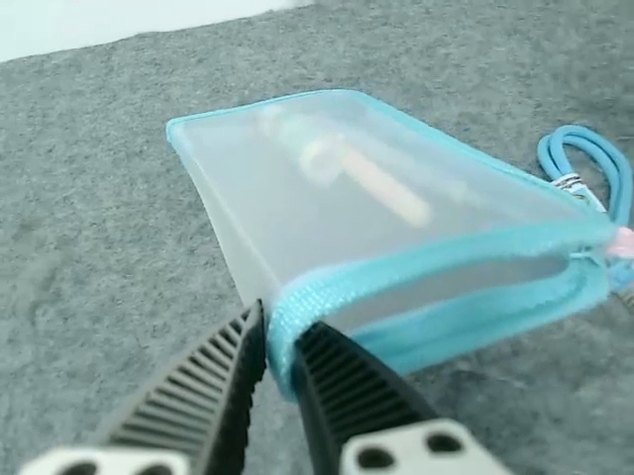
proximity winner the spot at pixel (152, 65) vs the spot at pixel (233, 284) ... spot at pixel (233, 284)
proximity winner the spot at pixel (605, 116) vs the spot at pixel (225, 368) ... spot at pixel (225, 368)
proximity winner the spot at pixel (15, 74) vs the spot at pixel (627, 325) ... spot at pixel (627, 325)
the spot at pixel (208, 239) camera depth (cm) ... 25.0
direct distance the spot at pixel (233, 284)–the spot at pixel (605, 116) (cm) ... 23.9
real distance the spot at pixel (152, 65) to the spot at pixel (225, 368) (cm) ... 32.8
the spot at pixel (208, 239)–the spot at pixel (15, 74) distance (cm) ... 27.1
